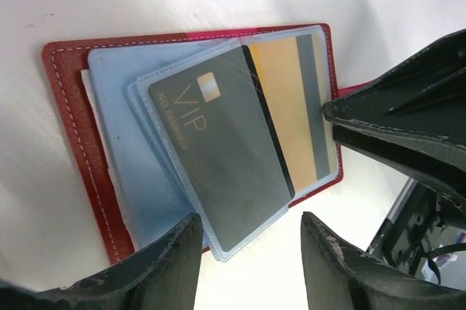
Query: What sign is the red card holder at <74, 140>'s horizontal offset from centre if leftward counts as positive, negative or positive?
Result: positive
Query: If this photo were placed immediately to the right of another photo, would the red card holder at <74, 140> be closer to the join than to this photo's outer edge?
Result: yes
